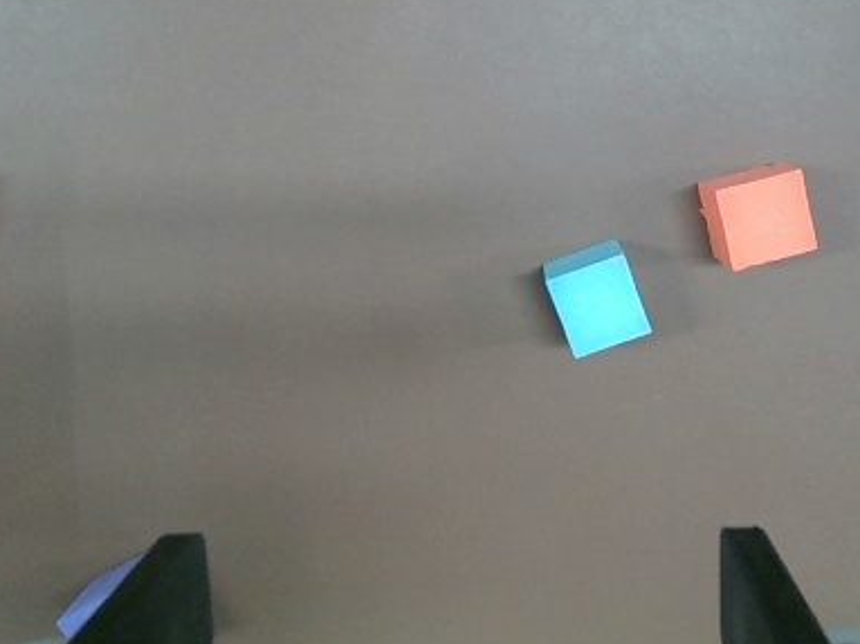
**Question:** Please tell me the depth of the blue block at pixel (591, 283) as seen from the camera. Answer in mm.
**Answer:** 609mm.

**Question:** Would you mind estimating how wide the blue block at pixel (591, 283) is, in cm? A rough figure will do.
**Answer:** 6cm.

